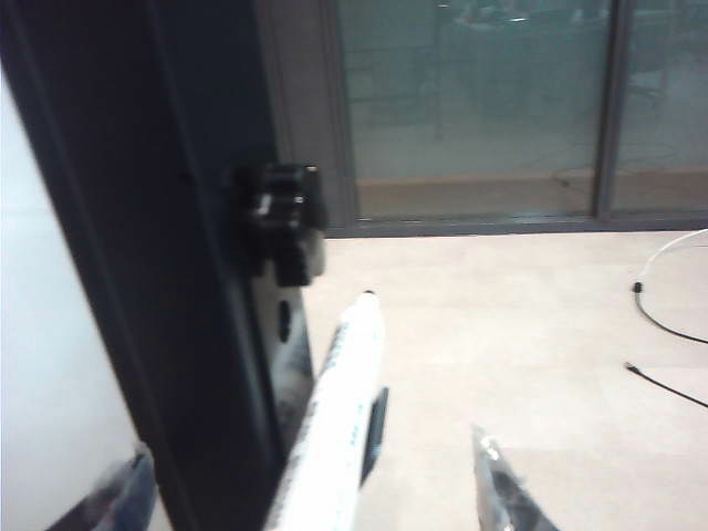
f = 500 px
Input: Guess how far the slim white-barrelled pen is from the lens.
Output: 10.9 cm.
Input: How far left or right, up or down, and forward or back must the fingertips move to reach the dark vertical frame post?
Output: 2.2 cm to the left, 3.8 cm up, 0.5 cm forward.
Input: if the hand moves 2.8 cm straight ahead, does it still fall short of the small black knob
Answer yes or no.
Output: No.
Input: L/R offset to the slim white-barrelled pen from the tips?
Output: 0.4 cm to the right.
Input: Vertical misalignment, gripper frame, to the small black knob: how much and which way?
Output: 4.4 cm up.
Input: Could you work out how far sideways the hand must move to line up with the small black knob?
Output: 0.5 cm to the left.
